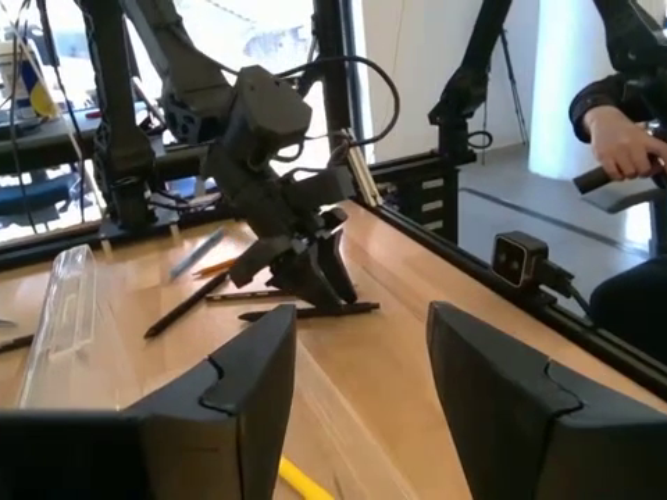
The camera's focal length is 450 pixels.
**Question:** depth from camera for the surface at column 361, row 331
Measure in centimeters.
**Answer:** 43.4

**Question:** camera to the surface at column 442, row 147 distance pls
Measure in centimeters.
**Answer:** 92.0

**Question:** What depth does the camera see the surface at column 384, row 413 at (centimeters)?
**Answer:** 33.5

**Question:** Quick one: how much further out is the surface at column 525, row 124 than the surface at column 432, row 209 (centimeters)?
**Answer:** 292.0

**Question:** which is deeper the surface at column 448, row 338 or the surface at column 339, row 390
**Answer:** surface at column 339, row 390

